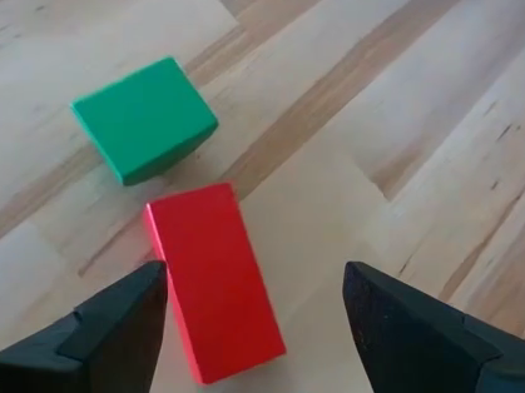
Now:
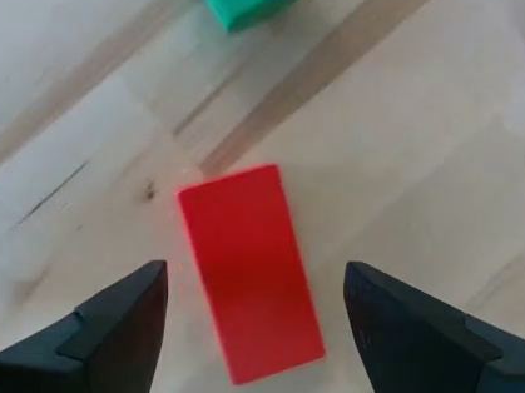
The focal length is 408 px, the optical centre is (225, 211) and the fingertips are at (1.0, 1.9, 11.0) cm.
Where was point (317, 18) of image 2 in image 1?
[205, 170]
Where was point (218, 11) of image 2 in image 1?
[116, 168]
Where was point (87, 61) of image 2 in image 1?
[0, 213]
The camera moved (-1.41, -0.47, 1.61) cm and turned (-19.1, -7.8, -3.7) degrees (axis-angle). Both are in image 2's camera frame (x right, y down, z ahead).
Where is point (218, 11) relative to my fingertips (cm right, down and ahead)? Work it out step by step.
Same point in image 1: (116, 168)
Lens distortion: small
Without the rotation = (116, 168) rotated by (19.1, 7.8, 3.7) degrees = (174, 17)
Shift in x = 174 - 218 = -44 px
Pixels from centre = 174 - 225 = -51 px
Depth = (focal length * move right - pixels from centre * move ahead) / shift = (408 * (-1.41) - (-51) * 1.61) / (-44) = (-575.28 - (-82.11)) / (-44) = -493.17 / (-44) = 11.2 cm
Right of the camera = (x - centre x) * depth / focal length = (218 - 225) * 11.2 / 408 = -0.2 cm
Down from the camera = (y - centre y) * depth / focal length = (11 - 211) * 11.2 / 408 = -5.5 cm
Offset = (right, down, depth) - fingertips = (-0.2, -5.5, 11.2) - (1.0, 1.9, 11.0) = (-1.2, -7.4, 0.2) cm
If I closed now, would that point be between the fingertips? no
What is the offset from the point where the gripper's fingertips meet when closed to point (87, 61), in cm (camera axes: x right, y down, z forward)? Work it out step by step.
Same point in image 1: (0, 213)
Lens distortion: small
Without the rotation = (0, 213) rotated by (19.1, 7.8, 3.7) degrees = (62, 63)
Shift in x = 62 - 87 = -25 px
Pixels from centre = 62 - 225 = -163 px
Depth = (focal length * move right - pixels from centre * move ahead) / shift = (408 * (-1.41) - (-163) * 1.61) / (-25) = (-575.28 - (-262.43)) / (-25) = -312.85 / (-25) = 12.5 cm
Right of the camera = (x - centre x) * depth / focal length = (87 - 225) * 12.5 / 408 = -4.2 cm
Down from the camera = (y - centre y) * depth / focal length = (61 - 211) * 12.5 / 408 = -4.6 cm
Offset = (right, down, depth) - fingertips = (-4.2, -4.6, 12.5) - (1.0, 1.9, 11.0) = (-5.2, -6.5, 1.5) cm
If I closed now, would that point be between the fingertips? no
